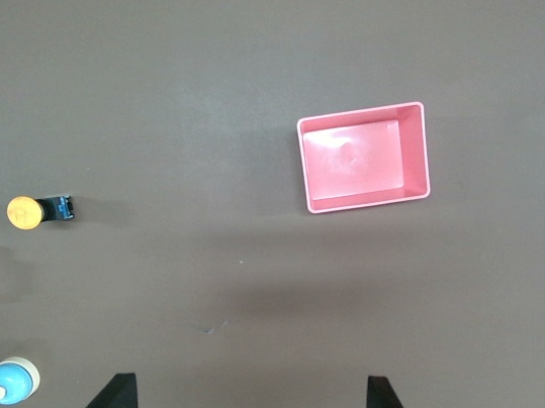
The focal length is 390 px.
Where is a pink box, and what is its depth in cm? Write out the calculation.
Location: (363, 156)
Edge pixels: (303, 166), (426, 149)
Span in pixels = sqrt((426 - 303)^2 + (166 - 149)^2) = 124 px
Real span ≈ 15.4 cm
Depth = focal length * real span / span in pixels = 390 * 15.4 / 124 = 48.4 cm
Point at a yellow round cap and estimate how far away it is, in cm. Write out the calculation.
Location: (26, 214)
Edge pixels: (10, 203), (39, 223)
Span in pixels = sqrt((39 - 10)^2 + (223 - 203)^2) = 35 px
Real span ≈ 3.9 cm
Depth = focal length * real span / span in pixels = 390 * 3.9 / 35 = 43.5 cm
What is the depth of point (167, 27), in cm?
48.7
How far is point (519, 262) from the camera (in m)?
0.54
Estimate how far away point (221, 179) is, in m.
0.52
